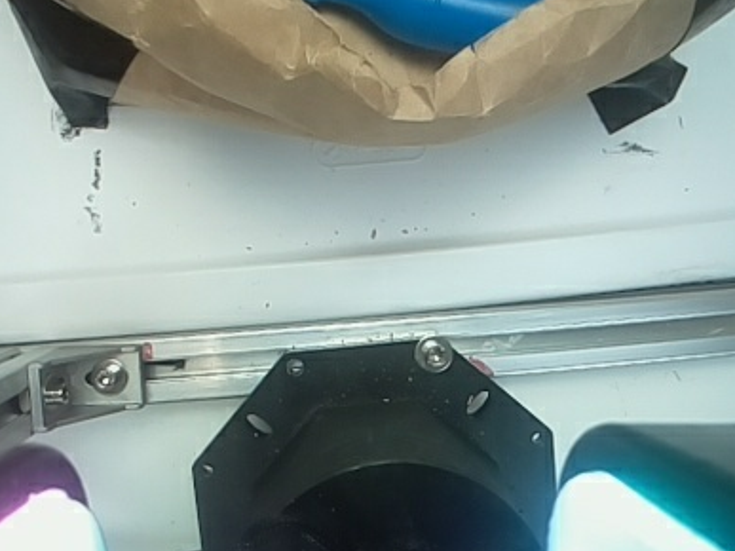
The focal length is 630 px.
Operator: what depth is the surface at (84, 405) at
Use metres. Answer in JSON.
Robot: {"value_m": 0.308}
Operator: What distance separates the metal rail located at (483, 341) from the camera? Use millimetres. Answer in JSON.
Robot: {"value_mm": 321}
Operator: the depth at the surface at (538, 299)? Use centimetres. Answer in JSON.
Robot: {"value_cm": 32.2}
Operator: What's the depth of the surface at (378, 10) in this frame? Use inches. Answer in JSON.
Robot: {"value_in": 11.1}
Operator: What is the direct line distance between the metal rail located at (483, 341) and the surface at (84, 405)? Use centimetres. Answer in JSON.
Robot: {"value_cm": 20.6}
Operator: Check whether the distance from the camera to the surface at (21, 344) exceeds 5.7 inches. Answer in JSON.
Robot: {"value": true}
